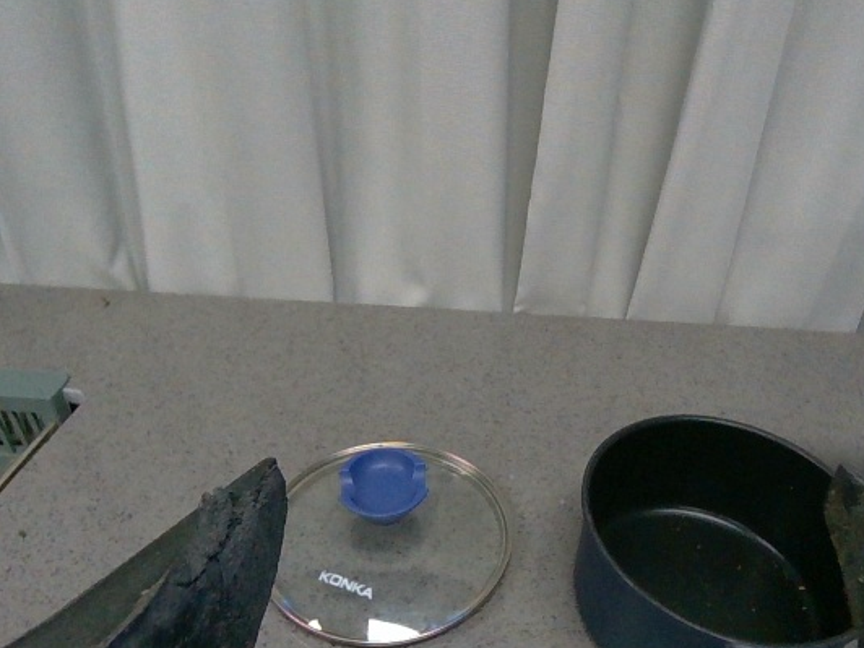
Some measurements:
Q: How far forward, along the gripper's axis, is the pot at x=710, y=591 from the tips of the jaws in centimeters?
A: 20.9
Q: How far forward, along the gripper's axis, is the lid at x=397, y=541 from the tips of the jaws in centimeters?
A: 24.4
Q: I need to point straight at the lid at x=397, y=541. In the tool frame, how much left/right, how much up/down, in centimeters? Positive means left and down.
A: (7.4, 25.8)
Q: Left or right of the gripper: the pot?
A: right
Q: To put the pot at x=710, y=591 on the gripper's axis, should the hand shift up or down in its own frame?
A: down
